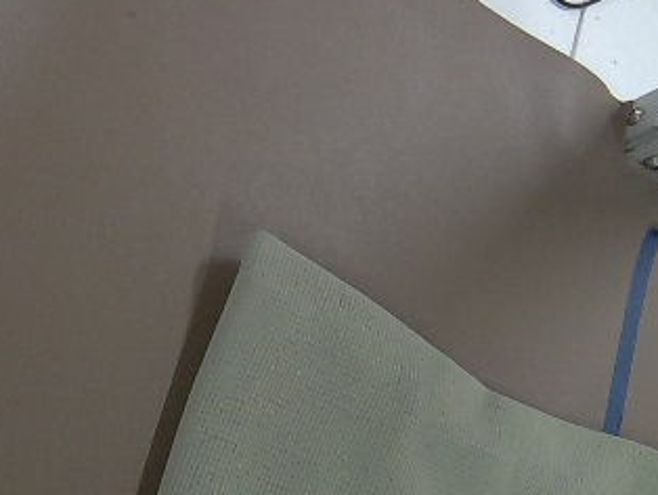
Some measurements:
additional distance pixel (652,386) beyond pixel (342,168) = 6cm.
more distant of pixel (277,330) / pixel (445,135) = Pixel (445,135).
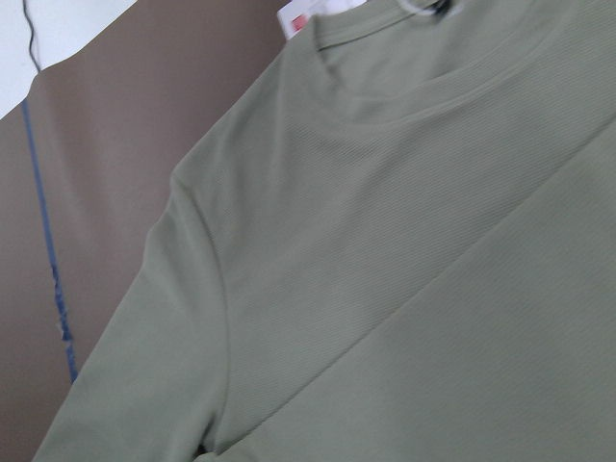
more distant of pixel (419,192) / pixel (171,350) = Pixel (171,350).
